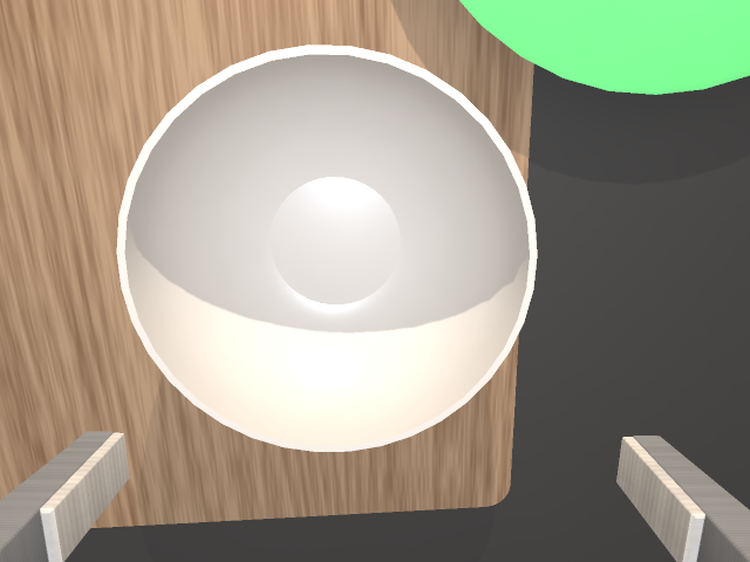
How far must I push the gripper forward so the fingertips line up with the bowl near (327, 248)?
Around 161 mm.
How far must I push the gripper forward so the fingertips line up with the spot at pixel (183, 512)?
Around 167 mm.
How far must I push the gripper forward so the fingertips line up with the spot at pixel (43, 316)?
Around 159 mm.
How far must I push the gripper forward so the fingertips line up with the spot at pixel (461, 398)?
Around 111 mm.
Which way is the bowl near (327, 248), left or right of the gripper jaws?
Left.
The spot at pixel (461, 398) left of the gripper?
Nope.
